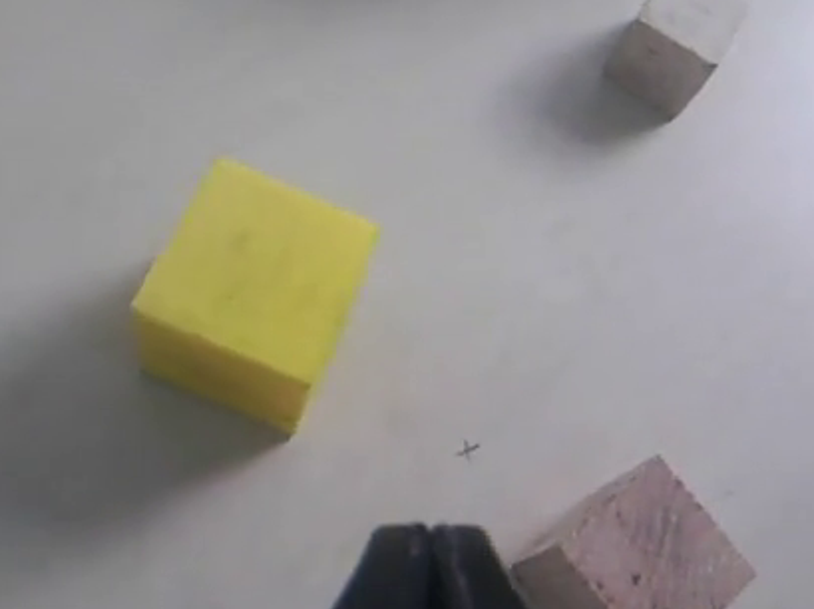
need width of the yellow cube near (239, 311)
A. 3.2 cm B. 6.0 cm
B. 6.0 cm

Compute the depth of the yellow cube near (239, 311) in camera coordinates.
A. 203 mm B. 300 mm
B. 300 mm

